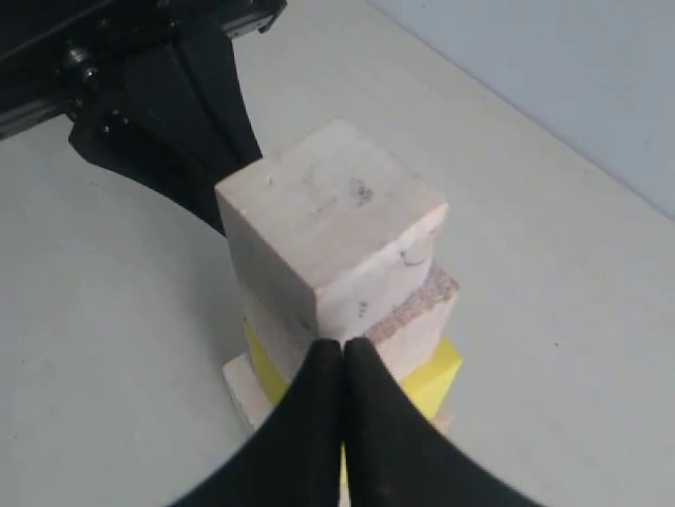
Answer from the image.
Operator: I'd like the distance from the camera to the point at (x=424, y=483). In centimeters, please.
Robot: 6.5
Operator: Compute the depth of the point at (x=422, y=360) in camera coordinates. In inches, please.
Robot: 7.1
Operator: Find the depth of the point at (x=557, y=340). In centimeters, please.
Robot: 35.6
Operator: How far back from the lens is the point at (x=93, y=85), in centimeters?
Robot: 15.1
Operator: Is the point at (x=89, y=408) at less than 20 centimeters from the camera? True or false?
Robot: False.
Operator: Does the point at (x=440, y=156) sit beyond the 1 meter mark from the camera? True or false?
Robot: False.
